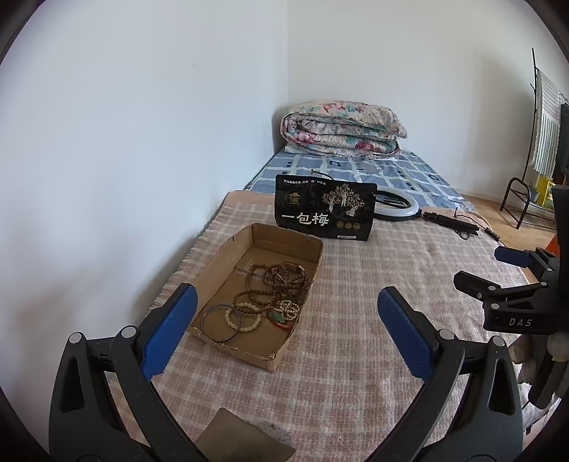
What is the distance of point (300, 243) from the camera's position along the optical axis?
1.465 ft

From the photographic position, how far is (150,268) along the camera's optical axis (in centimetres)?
36.9

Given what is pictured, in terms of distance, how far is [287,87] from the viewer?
1.429m

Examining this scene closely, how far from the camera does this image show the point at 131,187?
308 mm

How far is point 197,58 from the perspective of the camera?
1.296ft

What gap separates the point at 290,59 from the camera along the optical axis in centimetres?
133.0

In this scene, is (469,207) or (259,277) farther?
(469,207)

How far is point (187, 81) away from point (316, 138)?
2.962 feet

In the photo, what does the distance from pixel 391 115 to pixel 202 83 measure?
1.030 meters

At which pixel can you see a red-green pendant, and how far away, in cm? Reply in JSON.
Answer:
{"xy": [281, 316], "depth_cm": 33.9}

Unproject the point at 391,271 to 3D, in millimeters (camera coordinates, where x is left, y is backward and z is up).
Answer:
(-228, -425, -103)

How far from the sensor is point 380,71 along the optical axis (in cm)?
125.2

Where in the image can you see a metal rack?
(522, 198)

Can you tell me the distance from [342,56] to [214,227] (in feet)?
5.124

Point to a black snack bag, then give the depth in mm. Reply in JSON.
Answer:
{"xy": [323, 211], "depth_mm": 513}

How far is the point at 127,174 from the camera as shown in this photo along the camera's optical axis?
0.294 meters

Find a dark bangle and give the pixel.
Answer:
(220, 317)

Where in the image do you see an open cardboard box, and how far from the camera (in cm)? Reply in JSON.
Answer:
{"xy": [228, 249], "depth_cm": 41.6}

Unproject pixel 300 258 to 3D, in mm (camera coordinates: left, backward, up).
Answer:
(-33, -463, -75)

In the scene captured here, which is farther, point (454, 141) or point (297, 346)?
point (454, 141)

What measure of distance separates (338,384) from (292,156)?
1145mm

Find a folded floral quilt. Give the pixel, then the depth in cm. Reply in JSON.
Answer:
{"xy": [340, 127], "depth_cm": 114.6}

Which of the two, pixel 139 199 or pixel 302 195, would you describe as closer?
pixel 139 199
